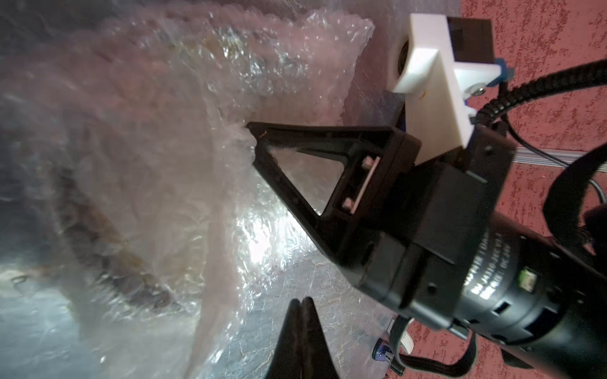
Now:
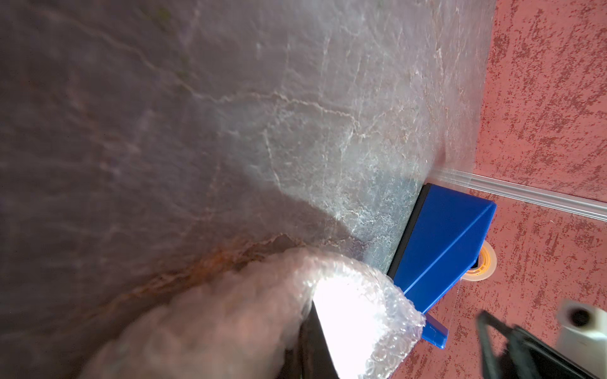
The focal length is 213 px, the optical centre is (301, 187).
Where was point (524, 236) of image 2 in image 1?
[519, 192]
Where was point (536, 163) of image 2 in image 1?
[521, 117]
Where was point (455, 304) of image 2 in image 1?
hidden
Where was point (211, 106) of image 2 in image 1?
out of view
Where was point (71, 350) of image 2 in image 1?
out of view
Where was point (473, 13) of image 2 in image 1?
out of view
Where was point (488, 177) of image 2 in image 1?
hidden
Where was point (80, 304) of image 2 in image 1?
out of view
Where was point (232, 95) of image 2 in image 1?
out of view
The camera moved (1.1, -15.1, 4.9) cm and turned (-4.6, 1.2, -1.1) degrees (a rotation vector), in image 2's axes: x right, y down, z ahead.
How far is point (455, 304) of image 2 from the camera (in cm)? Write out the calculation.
In image 1: hidden, so can't triangulate
Depth by eye ~ 61.6 cm
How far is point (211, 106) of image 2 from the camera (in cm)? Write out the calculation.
In image 1: out of view, so can't triangulate
Depth by eye ~ 5.7 cm
